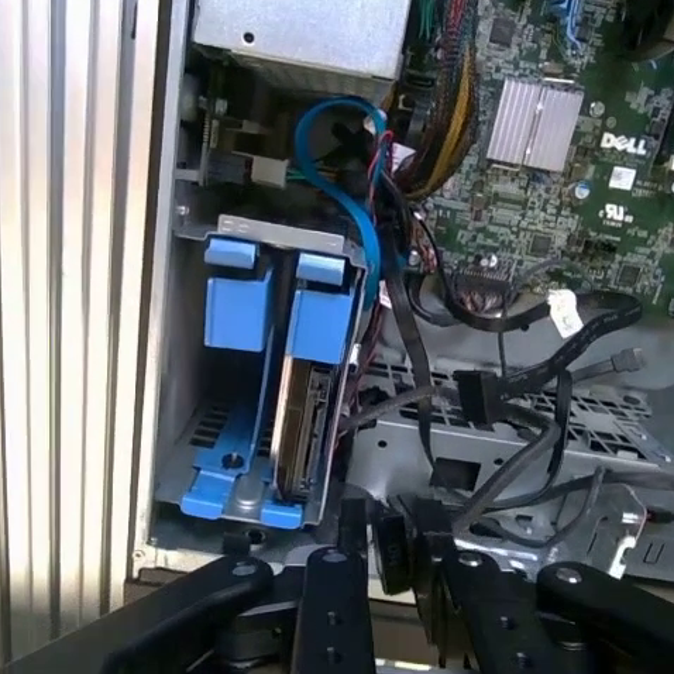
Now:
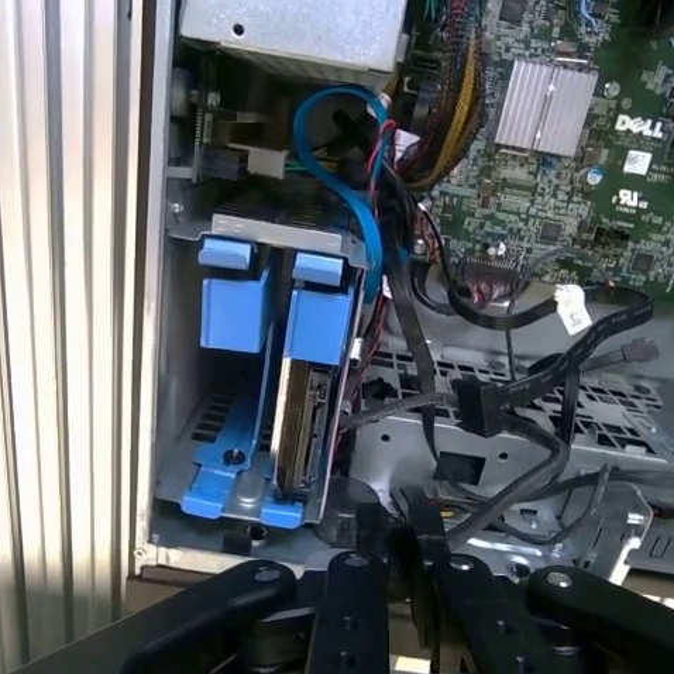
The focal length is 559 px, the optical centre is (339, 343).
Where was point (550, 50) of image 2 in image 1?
[538, 70]
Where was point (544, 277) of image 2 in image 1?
[535, 288]
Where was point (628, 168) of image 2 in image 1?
[613, 183]
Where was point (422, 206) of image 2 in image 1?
[418, 216]
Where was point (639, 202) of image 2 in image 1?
[625, 216]
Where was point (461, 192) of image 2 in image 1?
[454, 205]
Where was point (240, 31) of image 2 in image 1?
[250, 39]
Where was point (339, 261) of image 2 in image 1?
[341, 261]
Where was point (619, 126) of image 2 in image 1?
[605, 143]
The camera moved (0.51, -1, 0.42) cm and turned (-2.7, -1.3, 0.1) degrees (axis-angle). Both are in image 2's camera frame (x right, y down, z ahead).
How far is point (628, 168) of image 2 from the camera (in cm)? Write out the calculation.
Same point in image 1: (613, 183)
Lens distortion: small
Without the rotation = (613, 183) rotated by (2.7, 1.3, -0.1) degrees = (633, 152)
Disparity in y = 152 - 168 = -16 px
Pixels from centre = 152 - 343 = -191 px
Depth = (focal length * move down - pixels from centre * move ahead) / disparity = (559 * (-1) - (-191) * 0.42) / (-16) = (-559 - (-80.22)) / (-16) = -478.78 / (-16) = 29.9 cm
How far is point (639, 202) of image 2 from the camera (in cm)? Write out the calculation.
Same point in image 1: (625, 216)
Lens distortion: small
Without the rotation = (625, 216) rotated by (2.7, 1.3, -0.1) degrees = (645, 186)
Disparity in y = 186 - 202 = -16 px
Pixels from centre = 186 - 343 = -157 px
Depth = (focal length * move down - pixels from centre * move ahead) / disparity = (559 * (-1) - (-157) * 0.42) / (-16) = (-559 - (-65.94)) / (-16) = -493.06 / (-16) = 30.8 cm
